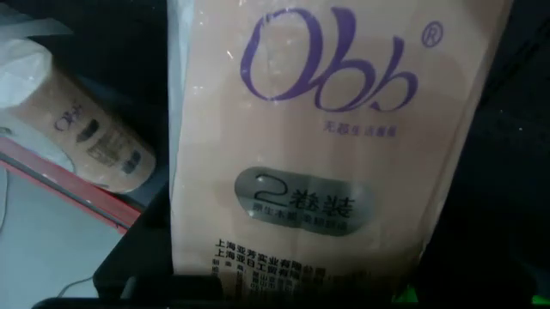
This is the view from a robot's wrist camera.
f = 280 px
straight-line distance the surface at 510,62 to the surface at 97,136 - 42.8 centimetres.
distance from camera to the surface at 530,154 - 35.6 centimetres.
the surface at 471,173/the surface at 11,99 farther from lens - The surface at 471,173.
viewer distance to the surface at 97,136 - 27.3 centimetres.
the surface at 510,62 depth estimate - 29.1 centimetres.
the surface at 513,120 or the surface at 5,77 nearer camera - The surface at 5,77.
